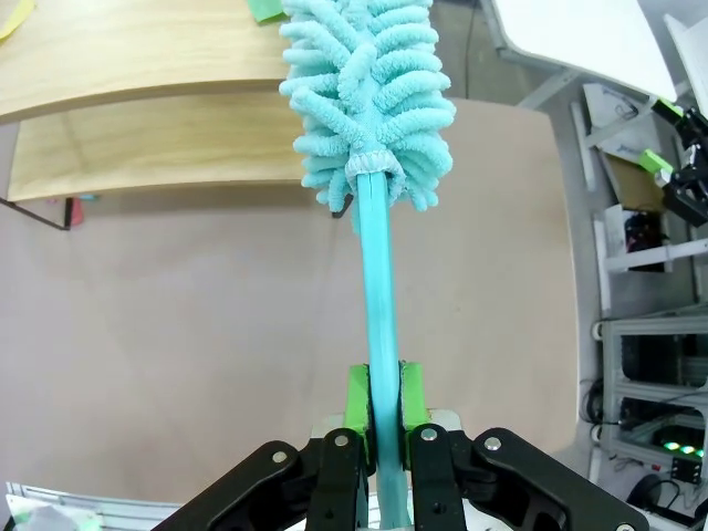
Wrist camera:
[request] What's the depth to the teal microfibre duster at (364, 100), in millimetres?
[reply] Depth: 121 millimetres.
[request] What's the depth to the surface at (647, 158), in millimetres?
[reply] Depth: 331 millimetres.
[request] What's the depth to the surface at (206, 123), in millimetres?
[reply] Depth: 367 millimetres.
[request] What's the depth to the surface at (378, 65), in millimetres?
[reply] Depth: 120 millimetres.
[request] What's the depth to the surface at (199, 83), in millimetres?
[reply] Depth: 191 millimetres.
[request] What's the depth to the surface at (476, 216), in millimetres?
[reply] Depth: 597 millimetres.
